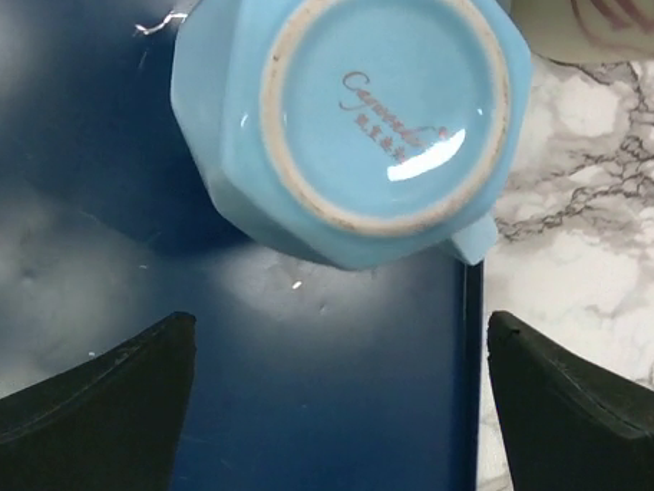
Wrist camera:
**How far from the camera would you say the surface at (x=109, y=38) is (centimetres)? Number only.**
18.6

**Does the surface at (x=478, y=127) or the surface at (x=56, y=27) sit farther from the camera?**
surface at (x=56, y=27)

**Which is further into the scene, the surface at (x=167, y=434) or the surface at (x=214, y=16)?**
surface at (x=167, y=434)

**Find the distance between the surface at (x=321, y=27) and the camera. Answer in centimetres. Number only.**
9.3

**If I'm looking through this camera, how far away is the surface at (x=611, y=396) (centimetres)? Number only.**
8.3

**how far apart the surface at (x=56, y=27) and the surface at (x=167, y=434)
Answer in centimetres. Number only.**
13.3

